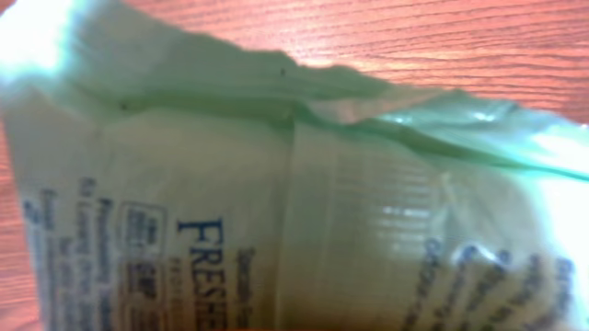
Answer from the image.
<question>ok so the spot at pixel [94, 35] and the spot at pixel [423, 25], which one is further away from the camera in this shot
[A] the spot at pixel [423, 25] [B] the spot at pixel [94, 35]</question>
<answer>[A] the spot at pixel [423, 25]</answer>
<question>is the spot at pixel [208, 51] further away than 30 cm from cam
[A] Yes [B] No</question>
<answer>[B] No</answer>
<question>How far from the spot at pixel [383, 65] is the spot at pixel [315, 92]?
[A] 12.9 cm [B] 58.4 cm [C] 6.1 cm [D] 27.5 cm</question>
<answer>[C] 6.1 cm</answer>
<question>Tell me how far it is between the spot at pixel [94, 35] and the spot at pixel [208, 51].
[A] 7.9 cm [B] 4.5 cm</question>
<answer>[A] 7.9 cm</answer>
